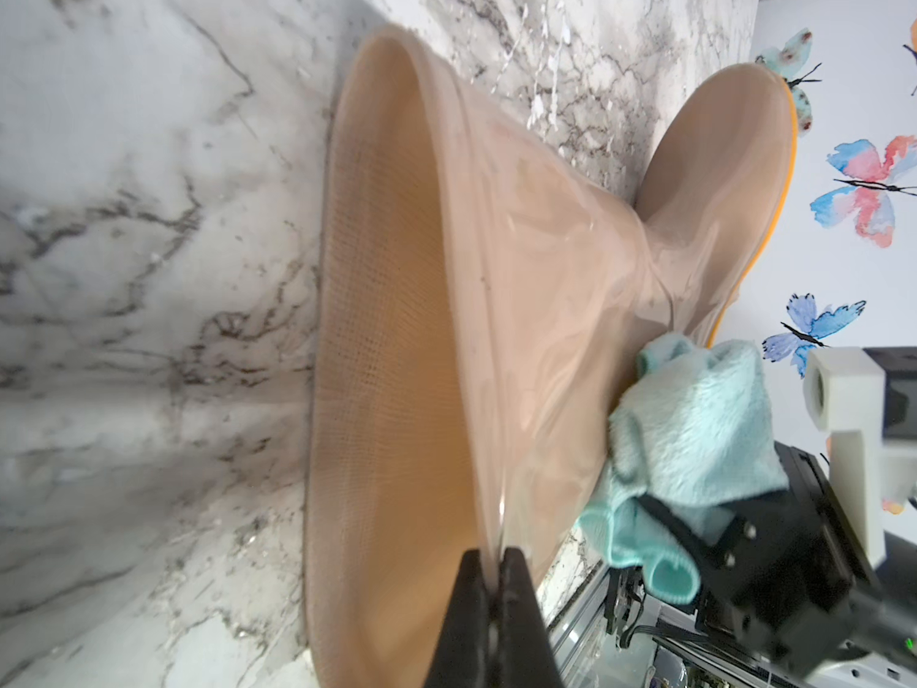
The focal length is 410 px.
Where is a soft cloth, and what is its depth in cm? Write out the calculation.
Position in the image: (691, 420)
Edges: (643, 570), (749, 342)
Apparent span = sqrt((749 - 643)^2 + (570 - 342)^2) = 251 px
True span: about 12.9 cm
Depth = focal length * true span / apparent span = 410 * 12.9 / 251 = 21.1 cm
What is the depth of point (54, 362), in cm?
7.1
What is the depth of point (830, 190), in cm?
63.3
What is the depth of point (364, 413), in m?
0.120
